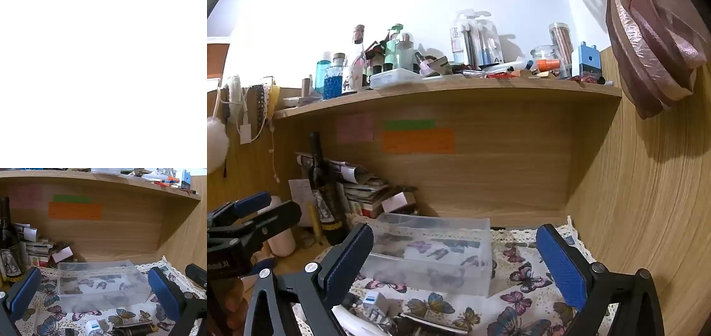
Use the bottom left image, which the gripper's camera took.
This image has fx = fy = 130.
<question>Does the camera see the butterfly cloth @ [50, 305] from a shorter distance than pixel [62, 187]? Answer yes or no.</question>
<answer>yes</answer>
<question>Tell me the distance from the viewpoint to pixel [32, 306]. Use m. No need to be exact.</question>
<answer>That's 0.29 m.</answer>
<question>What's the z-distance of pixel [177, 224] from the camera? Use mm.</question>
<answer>That's 478 mm.</answer>
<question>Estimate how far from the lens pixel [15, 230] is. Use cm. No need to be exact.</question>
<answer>Around 29 cm.</answer>
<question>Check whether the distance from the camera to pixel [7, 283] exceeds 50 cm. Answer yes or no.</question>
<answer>no</answer>
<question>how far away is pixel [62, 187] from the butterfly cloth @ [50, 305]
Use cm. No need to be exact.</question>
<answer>40 cm</answer>
